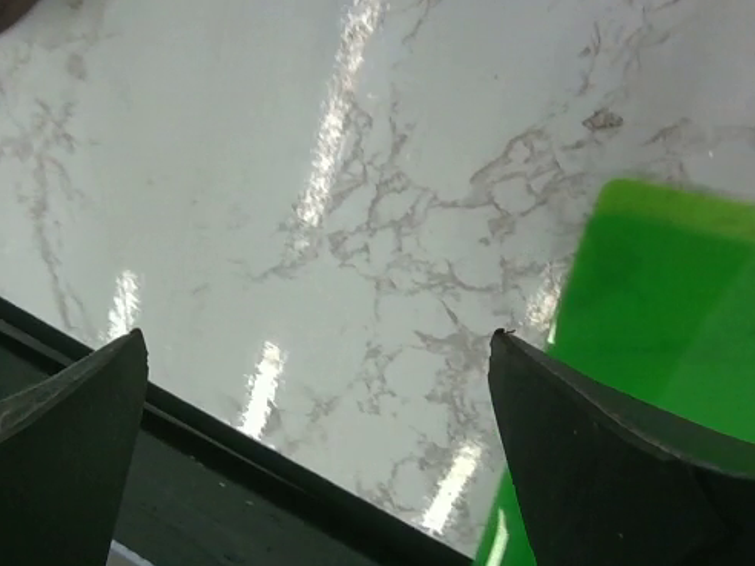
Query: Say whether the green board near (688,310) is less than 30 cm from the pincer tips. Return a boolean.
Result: True
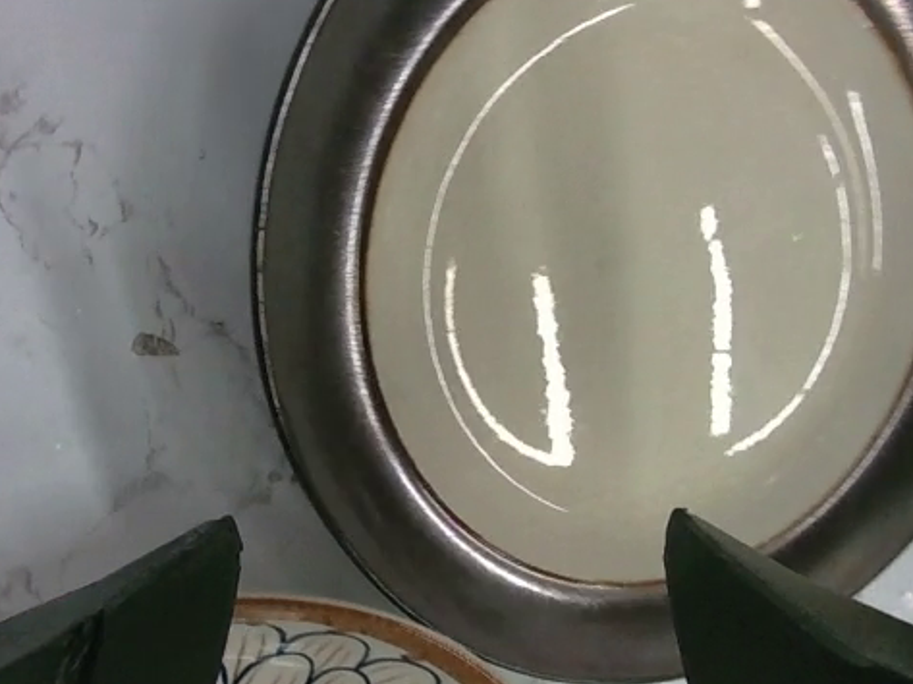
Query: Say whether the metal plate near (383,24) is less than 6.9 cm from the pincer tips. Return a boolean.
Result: False
